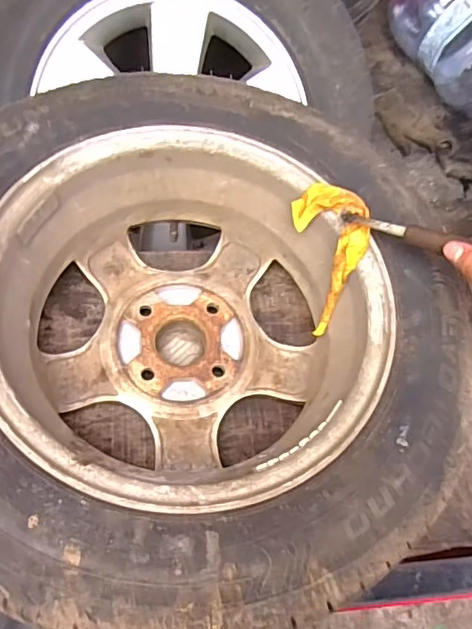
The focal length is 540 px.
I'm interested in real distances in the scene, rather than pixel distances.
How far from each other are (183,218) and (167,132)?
4.06 inches

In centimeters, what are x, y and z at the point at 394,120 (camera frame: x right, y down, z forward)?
(34.7, -42.5, 119.4)

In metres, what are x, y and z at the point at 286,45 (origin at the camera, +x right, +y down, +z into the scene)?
(0.063, -0.341, 0.688)

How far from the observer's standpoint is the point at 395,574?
0.57 metres

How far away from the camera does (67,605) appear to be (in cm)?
33.5

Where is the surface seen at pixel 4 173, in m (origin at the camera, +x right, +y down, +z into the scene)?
(-0.203, -0.124, 0.469)

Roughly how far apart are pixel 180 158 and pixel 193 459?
29.7cm

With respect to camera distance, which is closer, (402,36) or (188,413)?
(188,413)

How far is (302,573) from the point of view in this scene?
1.172 feet

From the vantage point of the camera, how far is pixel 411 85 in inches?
49.59

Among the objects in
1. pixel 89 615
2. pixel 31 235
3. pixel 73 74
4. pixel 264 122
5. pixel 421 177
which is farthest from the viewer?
pixel 421 177

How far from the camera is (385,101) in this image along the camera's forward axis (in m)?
1.22

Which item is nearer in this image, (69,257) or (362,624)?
(69,257)

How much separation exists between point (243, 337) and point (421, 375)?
196 millimetres

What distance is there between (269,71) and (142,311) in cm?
37.1

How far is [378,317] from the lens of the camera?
474mm

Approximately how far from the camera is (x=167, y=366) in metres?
0.54

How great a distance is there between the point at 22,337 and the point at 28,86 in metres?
0.40

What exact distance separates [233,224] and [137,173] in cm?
12.2

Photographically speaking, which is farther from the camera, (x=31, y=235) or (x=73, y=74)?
(x=73, y=74)

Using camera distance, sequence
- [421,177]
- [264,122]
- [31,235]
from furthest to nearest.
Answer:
1. [421,177]
2. [264,122]
3. [31,235]

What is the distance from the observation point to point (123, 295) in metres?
0.57

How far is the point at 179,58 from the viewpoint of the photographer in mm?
701
